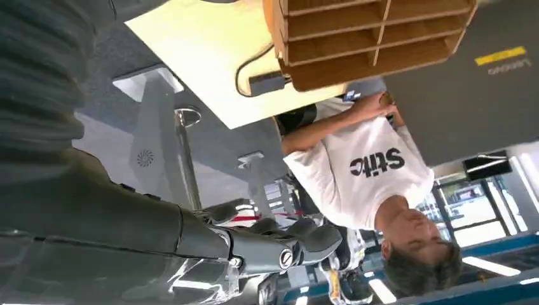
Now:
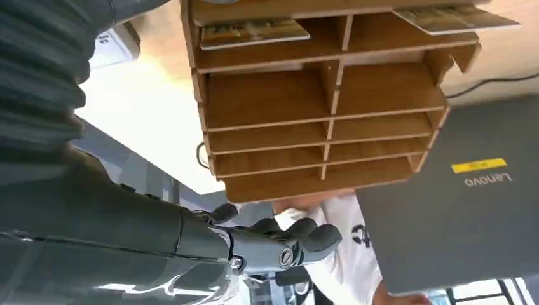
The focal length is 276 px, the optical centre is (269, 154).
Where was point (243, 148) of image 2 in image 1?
[314, 31]
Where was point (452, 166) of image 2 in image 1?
[476, 59]
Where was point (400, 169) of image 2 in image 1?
[439, 51]
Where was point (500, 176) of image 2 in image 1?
[521, 63]
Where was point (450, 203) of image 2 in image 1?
[476, 90]
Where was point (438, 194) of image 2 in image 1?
[464, 84]
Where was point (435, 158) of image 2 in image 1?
[459, 54]
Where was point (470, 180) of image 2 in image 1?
[492, 70]
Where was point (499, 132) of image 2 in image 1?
[520, 24]
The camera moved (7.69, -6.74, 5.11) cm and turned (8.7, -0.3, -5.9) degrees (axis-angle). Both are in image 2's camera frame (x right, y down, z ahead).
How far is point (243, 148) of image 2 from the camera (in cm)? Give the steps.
In image 1: (314, 31)
Lens distortion: small
Corrected for the turn = (314, 31) rotated by (-8.7, 0.3, 5.9) degrees = (323, 83)
Parallax in x = 323 - 243 = 80 px
Pixels from centre = 323 - 269 = 54 px
Depth = (focal length * move right - pixels from centre * move ahead) / parallax = (276 * 7.69 - 54 * 5.11) / 80 = (2122.44 - 275.94) / 80 = 1846.5 / 80 = 23.1 cm
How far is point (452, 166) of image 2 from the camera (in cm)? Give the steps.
In image 1: (476, 59)
Lens distortion: small
Corrected for the turn = (476, 59) rotated by (-8.7, 0.3, 5.9) degrees = (478, 124)
Parallax in y = 124 - 166 = -42 px
Pixels from centre = 124 - 154 = -30 px
Depth = (focal length * move down - pixels from centre * move ahead) / parallax = (276 * (-6.74) - (-30) * 5.11) / (-42) = (-1860.24 - (-153.3)) / (-42) = -1706.94 / (-42) = 40.6 cm
